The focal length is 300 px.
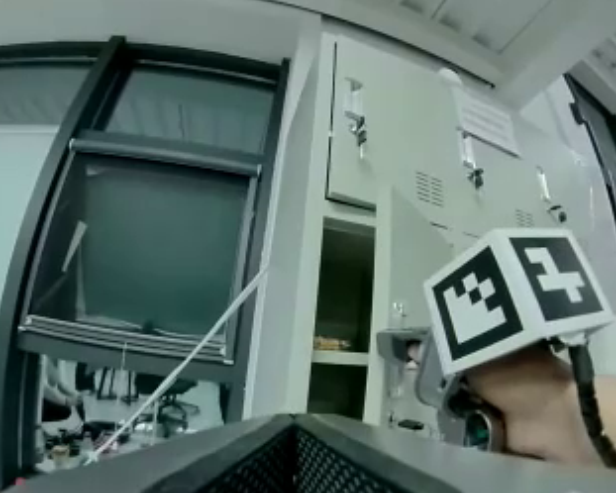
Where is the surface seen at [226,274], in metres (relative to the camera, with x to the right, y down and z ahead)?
(-0.351, 0.117, 1.257)

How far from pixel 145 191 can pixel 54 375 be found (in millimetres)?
930

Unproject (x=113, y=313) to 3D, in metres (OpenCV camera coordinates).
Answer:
(-0.857, 0.284, 1.151)

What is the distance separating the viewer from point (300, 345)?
40.9 cm

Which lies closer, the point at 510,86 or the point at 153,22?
the point at 153,22

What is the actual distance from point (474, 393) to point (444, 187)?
487 millimetres

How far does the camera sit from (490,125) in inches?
27.54

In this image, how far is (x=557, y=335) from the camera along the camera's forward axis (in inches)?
4.70

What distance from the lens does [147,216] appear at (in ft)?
4.051

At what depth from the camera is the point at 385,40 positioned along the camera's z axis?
145.8cm

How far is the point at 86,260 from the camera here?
115.1cm

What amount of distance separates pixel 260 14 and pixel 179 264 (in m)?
1.260

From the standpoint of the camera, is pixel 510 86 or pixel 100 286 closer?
pixel 100 286

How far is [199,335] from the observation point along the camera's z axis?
3.922 feet

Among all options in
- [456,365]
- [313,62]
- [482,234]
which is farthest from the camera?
[313,62]

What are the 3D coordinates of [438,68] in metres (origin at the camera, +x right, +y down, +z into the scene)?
(0.733, -1.017, 1.507)

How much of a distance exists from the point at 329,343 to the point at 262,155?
0.947m

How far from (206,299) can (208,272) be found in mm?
120

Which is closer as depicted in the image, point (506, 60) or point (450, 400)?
point (450, 400)

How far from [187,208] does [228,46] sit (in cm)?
93.5

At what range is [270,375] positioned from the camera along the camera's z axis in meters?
0.533

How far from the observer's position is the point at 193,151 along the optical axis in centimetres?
122.2

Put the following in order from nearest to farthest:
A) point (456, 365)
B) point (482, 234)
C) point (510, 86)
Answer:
point (456, 365) → point (482, 234) → point (510, 86)
